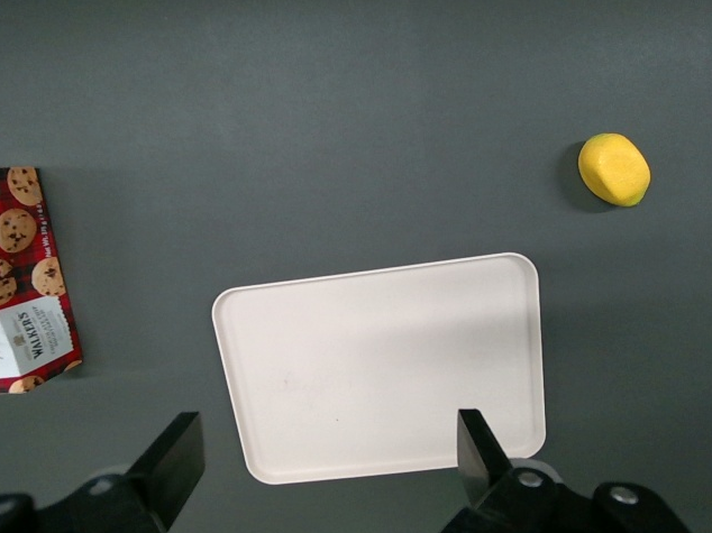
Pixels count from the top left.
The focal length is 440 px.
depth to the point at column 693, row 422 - 53 centimeters
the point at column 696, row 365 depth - 51 centimeters
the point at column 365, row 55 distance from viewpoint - 46 centimeters
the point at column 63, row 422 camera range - 57 centimeters
